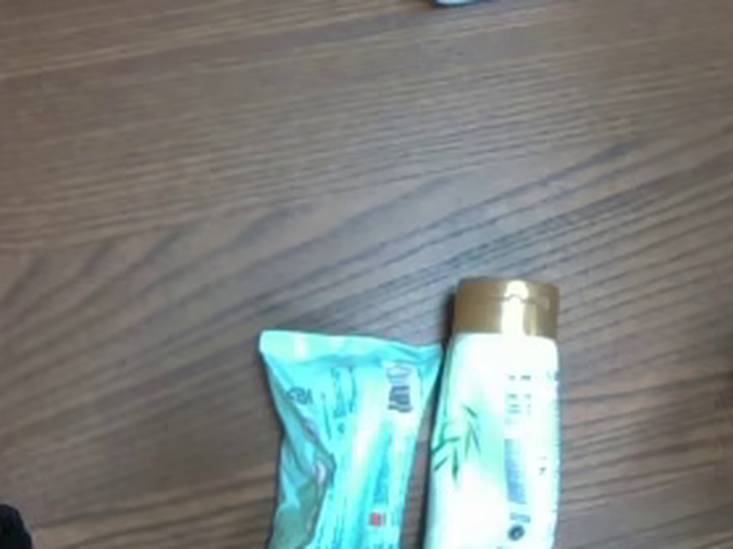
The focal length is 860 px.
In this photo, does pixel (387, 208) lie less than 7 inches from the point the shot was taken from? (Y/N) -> N
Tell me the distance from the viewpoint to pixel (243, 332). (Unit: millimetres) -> Around 418 millimetres
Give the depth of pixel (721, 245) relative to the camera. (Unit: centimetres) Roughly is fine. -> Around 43 centimetres
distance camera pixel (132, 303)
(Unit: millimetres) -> Around 419 millimetres
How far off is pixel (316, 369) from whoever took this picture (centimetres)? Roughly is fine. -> Around 39 centimetres
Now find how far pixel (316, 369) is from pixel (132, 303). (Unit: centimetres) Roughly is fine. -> Around 10 centimetres
